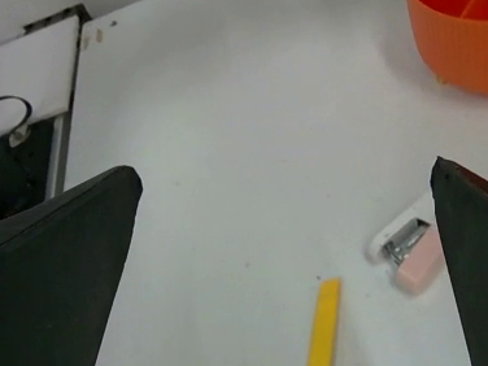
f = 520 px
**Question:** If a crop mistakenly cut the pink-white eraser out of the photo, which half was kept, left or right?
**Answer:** left

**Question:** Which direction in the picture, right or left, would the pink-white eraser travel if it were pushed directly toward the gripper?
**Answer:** left

